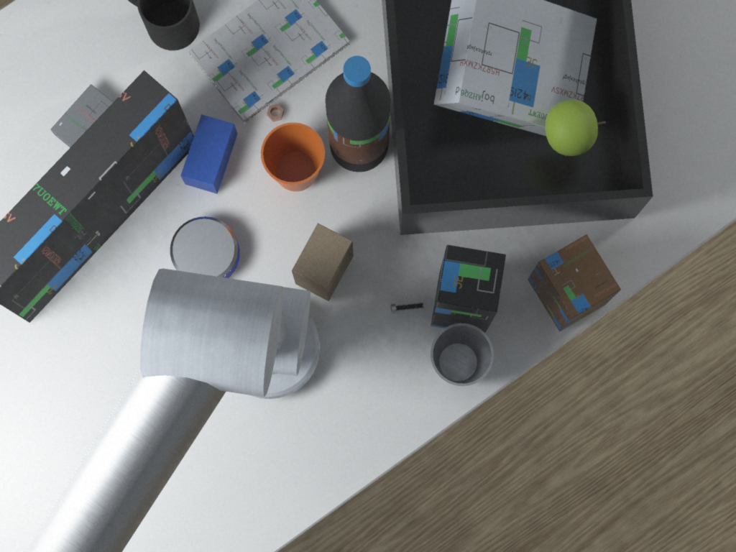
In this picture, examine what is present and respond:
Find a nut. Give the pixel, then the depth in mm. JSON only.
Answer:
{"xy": [272, 109], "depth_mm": 1856}

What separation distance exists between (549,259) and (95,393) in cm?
58.6

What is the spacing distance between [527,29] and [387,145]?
0.228m

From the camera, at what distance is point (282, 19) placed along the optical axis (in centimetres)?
187.0

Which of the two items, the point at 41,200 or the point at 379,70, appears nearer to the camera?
the point at 41,200

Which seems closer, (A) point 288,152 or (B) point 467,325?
(B) point 467,325

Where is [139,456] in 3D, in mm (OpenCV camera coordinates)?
(-196, 155, 1235)

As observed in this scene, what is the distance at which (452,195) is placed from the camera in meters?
1.838

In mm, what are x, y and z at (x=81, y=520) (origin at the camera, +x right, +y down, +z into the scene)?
(-249, 212, 1254)

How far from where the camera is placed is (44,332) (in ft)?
5.941

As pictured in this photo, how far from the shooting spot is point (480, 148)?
1.849 metres

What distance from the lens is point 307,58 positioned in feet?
6.103

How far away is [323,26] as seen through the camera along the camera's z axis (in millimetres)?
1868

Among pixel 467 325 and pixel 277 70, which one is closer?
pixel 467 325

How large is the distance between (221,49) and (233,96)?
65mm

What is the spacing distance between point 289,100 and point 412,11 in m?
0.201

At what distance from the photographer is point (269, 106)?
1.852m

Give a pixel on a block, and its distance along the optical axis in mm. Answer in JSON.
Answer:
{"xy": [209, 154], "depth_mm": 1804}

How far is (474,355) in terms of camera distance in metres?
1.801
